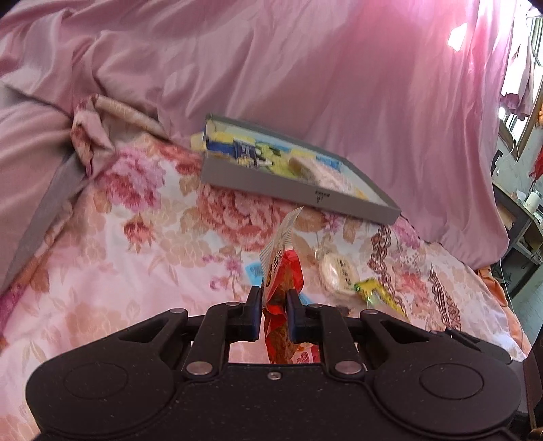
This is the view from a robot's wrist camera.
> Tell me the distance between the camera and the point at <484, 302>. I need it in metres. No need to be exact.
0.49
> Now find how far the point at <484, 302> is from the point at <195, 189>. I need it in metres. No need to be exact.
0.73
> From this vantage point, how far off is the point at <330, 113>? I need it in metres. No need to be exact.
0.56
